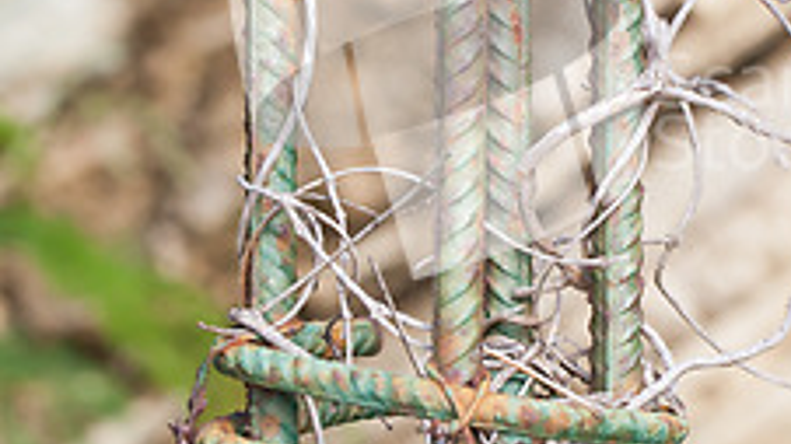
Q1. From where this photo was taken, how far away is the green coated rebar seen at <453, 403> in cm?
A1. 76.6 centimetres or so.

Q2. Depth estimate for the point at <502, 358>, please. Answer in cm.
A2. 78.1 centimetres, roughly.

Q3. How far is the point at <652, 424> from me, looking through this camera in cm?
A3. About 78.9 centimetres.

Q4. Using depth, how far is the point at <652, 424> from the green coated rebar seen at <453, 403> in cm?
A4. Looks like 6.4 centimetres.

